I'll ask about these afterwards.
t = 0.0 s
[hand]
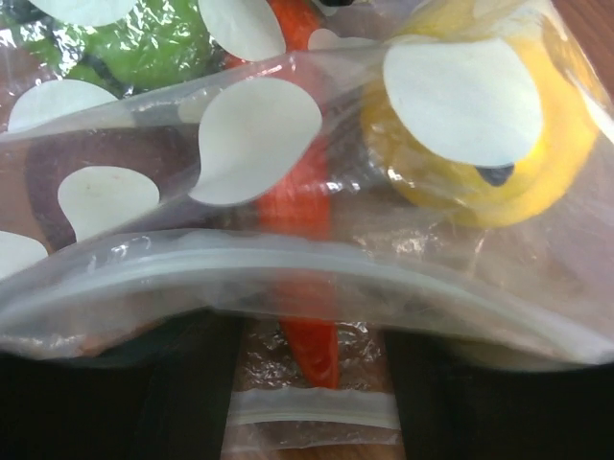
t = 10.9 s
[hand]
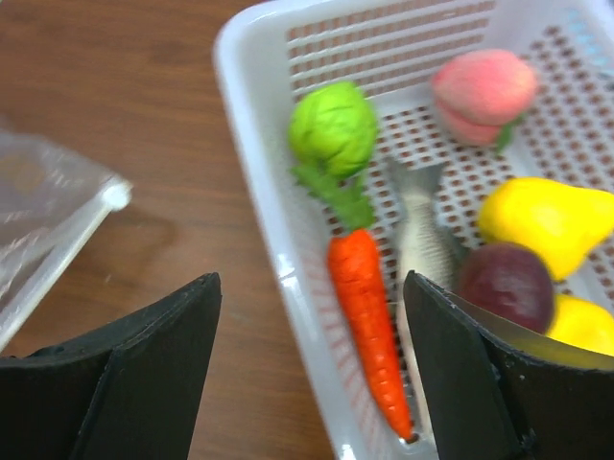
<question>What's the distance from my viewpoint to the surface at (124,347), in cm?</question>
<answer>7.7 cm.</answer>
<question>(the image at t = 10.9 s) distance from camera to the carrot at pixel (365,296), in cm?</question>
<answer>25.5 cm.</answer>
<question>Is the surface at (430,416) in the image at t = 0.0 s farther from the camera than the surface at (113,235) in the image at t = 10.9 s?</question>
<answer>No.</answer>
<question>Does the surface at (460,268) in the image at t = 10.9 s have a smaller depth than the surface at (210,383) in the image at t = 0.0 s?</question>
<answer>No.</answer>
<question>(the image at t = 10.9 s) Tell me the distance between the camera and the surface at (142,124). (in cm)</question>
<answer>33.1 cm.</answer>
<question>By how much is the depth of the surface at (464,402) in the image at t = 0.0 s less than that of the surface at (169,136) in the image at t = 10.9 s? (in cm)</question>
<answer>26.4 cm.</answer>
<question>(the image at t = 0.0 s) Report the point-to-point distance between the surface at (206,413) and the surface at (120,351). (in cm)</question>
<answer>3.3 cm.</answer>
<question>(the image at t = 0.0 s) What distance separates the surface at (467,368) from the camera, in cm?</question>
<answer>6.4 cm.</answer>
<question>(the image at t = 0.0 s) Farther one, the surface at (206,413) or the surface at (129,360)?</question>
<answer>The surface at (206,413).</answer>
